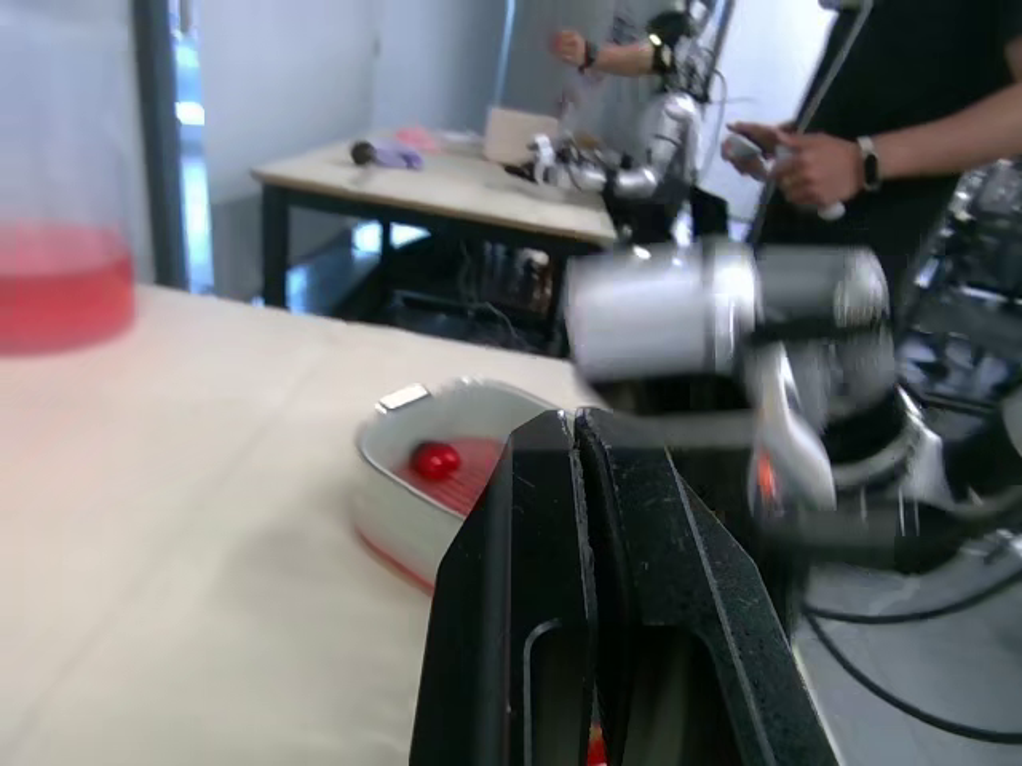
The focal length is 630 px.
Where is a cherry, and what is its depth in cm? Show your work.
Location: (431, 461)
Edge pixels: (409, 461), (460, 461)
Size in pixels = 460 − 409 = 51 px
True size ≈ 3.4 cm
Distance from the camera = focal length × true size / size in pixels = 630 × 3.4 / 51 = 42.0 cm
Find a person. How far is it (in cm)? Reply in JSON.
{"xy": [896, 128], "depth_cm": 90.8}
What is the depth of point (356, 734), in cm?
28.9
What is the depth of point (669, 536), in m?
0.065
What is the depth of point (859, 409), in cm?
30.4
